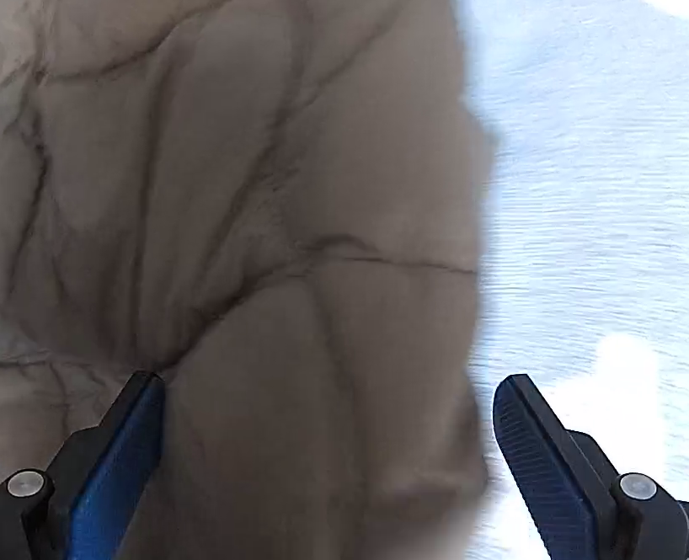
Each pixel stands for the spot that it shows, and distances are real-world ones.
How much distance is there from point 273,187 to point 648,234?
140 mm

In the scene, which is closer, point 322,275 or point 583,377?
point 322,275

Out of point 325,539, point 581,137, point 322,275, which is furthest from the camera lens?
point 581,137

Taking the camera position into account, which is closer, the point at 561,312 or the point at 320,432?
the point at 320,432

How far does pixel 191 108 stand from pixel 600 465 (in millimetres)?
132

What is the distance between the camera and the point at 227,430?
0.11m

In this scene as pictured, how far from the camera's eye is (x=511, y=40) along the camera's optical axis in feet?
0.71

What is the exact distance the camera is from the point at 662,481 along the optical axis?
0.458 ft

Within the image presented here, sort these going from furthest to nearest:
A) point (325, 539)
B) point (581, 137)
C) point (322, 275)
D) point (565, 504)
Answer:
point (581, 137) → point (322, 275) → point (325, 539) → point (565, 504)

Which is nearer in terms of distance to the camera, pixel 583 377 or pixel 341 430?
pixel 341 430

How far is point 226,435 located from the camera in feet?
0.35

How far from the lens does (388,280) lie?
11.3cm

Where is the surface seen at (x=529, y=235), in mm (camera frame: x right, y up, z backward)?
(68, 16, -181)

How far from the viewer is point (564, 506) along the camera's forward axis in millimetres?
75

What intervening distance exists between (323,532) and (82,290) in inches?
3.79

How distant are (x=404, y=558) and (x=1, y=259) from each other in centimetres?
14.4

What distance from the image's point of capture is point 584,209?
0.589 feet

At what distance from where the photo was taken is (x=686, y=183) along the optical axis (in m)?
0.17

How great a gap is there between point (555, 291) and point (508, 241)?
2.6 cm

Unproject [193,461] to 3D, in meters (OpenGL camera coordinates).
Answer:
(-0.034, -0.041, -0.108)

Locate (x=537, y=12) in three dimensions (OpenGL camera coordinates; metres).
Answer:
(0.098, 0.131, -0.219)

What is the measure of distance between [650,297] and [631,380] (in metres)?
0.03

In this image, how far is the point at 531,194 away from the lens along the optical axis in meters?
0.19
